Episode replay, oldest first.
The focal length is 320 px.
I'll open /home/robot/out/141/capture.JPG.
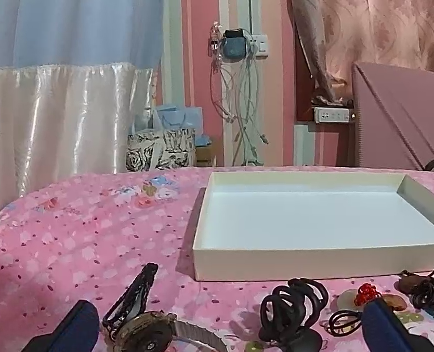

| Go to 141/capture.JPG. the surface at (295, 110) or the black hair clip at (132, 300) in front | The black hair clip at (132, 300) |
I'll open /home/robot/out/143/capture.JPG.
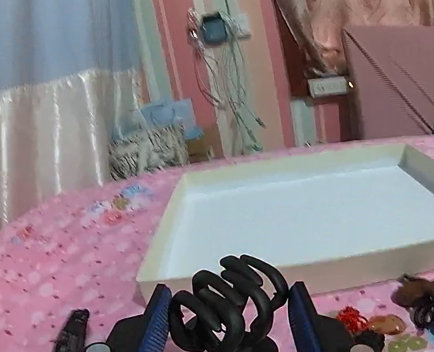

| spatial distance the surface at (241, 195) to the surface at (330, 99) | 917 mm |
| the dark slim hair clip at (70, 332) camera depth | 163 mm |
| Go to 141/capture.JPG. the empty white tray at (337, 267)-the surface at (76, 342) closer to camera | The surface at (76, 342) |
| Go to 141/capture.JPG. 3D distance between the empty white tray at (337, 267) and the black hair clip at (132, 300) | 180 mm |
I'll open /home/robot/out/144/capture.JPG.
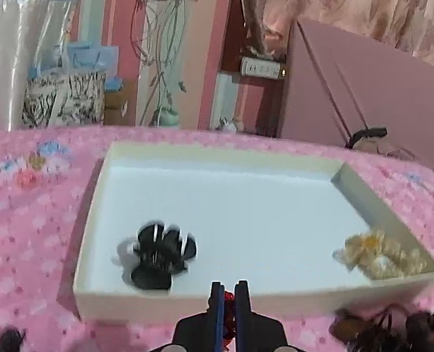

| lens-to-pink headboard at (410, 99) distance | 1215 mm |
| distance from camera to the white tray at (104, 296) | 184 mm |
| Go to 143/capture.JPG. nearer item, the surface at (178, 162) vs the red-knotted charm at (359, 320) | The red-knotted charm at (359, 320) |
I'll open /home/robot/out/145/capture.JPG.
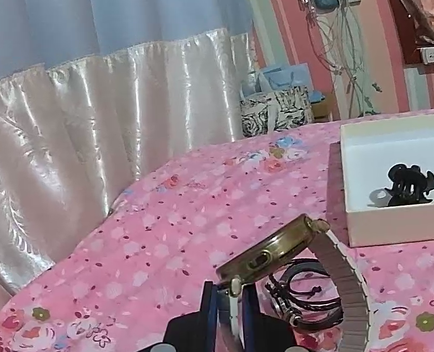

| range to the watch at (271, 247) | 105 mm |
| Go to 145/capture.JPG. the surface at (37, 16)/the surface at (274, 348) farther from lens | The surface at (37, 16) |
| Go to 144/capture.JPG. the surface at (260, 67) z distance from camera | 1142 mm |
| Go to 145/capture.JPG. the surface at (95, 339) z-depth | 213 mm |
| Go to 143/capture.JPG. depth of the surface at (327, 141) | 1235 mm |
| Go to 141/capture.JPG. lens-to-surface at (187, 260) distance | 318 mm |
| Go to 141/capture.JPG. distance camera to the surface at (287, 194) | 488 mm |
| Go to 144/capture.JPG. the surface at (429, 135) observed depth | 1282 mm |
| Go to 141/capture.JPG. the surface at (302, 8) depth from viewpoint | 1079 mm |
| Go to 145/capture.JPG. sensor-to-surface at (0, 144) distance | 308 mm |
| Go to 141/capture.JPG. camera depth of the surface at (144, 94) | 1255 mm |
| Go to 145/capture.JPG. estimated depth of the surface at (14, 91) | 312 mm |
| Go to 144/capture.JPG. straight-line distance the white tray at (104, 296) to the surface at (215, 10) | 1097 mm |
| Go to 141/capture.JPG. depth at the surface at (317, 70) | 1178 mm |
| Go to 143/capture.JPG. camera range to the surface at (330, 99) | 1178 mm |
